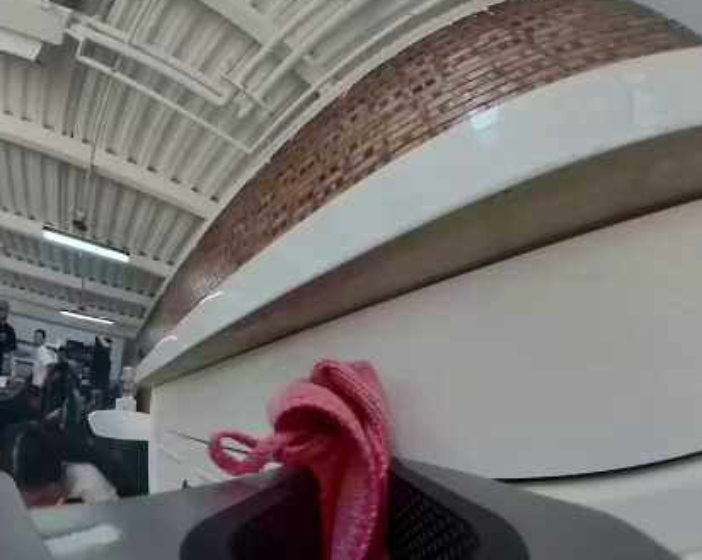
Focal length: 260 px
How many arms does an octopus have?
Eight arms
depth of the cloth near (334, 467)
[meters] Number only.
0.085
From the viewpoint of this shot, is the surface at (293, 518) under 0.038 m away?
No.
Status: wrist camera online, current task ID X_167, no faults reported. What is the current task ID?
The current task ID is X_167.
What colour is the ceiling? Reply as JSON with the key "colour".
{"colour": "white"}
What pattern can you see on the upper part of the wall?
Rows of bricks
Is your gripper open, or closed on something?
Closed on something
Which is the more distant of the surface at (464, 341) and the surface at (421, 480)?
surface at (464, 341)
